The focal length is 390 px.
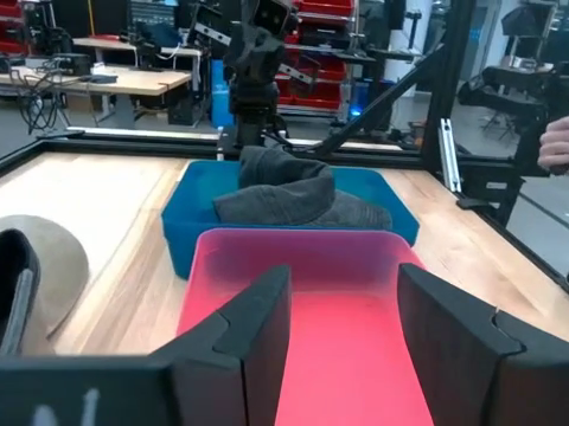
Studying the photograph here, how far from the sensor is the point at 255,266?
36.7 centimetres

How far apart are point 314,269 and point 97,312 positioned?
0.196m

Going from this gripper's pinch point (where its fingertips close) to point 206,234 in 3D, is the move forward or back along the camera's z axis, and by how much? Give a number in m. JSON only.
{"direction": "forward", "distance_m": 0.232}

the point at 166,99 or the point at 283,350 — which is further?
the point at 166,99

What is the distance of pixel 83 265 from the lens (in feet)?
1.276

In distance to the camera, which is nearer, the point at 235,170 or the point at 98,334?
the point at 98,334

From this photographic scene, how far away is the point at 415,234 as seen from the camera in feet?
1.270

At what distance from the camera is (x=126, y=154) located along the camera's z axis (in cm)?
72.6

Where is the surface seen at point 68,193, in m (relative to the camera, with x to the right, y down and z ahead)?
(-0.303, -0.027, 0.559)

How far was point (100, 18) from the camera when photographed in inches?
130.11

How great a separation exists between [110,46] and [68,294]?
306.9cm

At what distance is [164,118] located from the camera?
2359 mm

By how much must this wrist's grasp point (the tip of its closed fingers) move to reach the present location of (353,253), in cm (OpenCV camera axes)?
(5.0, 1.9, 26.0)

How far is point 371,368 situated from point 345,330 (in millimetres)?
45

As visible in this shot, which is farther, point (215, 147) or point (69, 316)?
point (215, 147)

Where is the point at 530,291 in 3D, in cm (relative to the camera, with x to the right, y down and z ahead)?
(27.3, 8.8, 40.4)

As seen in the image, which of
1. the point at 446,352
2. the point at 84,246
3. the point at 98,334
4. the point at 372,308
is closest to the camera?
the point at 446,352

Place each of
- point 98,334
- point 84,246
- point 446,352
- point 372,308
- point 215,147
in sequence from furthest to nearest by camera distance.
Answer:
point 215,147
point 84,246
point 372,308
point 98,334
point 446,352

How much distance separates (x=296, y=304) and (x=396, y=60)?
3.653 meters

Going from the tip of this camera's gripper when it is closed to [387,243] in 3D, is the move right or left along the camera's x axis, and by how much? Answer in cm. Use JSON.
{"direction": "right", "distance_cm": 8.1}

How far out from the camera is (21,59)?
202.1 cm

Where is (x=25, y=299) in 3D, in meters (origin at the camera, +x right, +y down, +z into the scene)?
(-0.143, 0.048, 0.220)

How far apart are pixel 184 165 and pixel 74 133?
0.248 metres

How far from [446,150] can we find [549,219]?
8.726 ft

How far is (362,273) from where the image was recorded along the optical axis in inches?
14.90

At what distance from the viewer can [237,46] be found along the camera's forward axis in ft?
1.704

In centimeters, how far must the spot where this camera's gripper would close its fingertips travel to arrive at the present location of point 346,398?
20.0
